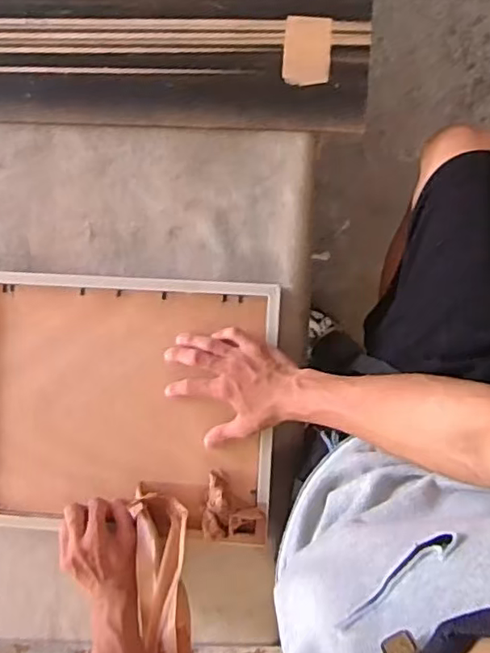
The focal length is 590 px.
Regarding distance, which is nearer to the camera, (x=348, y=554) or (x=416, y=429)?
(x=348, y=554)

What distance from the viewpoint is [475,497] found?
0.436 meters

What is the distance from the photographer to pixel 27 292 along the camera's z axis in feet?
2.249

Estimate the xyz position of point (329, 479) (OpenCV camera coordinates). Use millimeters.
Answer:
(77, 139, 530)

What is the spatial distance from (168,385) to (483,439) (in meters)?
0.374

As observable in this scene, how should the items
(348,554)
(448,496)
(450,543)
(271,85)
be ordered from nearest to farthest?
(450,543) < (348,554) < (448,496) < (271,85)

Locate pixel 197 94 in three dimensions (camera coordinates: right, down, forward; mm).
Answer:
(-55, -265, 689)

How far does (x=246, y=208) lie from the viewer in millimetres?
691

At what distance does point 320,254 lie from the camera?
142.1cm

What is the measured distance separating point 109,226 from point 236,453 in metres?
0.306

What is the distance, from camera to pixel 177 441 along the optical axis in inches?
26.72

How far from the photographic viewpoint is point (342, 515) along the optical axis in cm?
48.7

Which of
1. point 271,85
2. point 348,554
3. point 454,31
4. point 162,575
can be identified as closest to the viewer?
point 348,554

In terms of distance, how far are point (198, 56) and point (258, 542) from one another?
1.835ft

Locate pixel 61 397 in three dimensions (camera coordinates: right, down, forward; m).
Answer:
(-0.216, 0.084, 0.690)

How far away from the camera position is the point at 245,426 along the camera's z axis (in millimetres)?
638

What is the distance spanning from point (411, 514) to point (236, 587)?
13.36 inches

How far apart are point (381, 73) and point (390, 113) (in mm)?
91

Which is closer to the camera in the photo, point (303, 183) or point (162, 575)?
point (162, 575)

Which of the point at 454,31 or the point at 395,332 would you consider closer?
the point at 395,332

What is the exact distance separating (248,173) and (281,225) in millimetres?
70

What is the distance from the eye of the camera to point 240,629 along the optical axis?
69.3 centimetres

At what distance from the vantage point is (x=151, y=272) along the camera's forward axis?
27.42 inches
